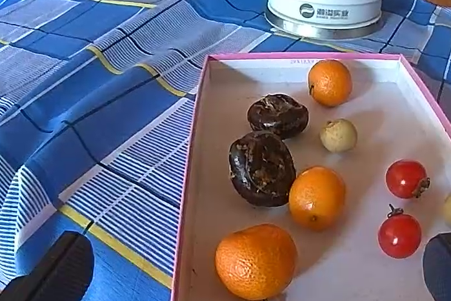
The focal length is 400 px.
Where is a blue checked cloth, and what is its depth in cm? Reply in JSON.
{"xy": [36, 100], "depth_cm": 32.8}
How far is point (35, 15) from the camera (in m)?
0.55
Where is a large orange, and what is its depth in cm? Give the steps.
Pixel: (255, 260)
Opposite edges: (218, 275), (296, 250)
Size in pixels = √((296 − 218)² + (275 − 250)²) = 82 px
Actual size ≈ 4.0 cm
Distance from the camera = focal length × actual size ÷ size in pixels = 400 × 4.0 ÷ 82 = 19.5 cm
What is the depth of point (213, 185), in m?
0.26
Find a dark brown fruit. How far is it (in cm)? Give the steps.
Pixel: (262, 170)
Opposite edges: (262, 131), (262, 206)
Size in pixels = 206 − 131 = 75 px
Actual size ≈ 4.7 cm
Distance from the camera = focal length × actual size ÷ size in pixels = 400 × 4.7 ÷ 75 = 25.1 cm
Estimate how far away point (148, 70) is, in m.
0.37
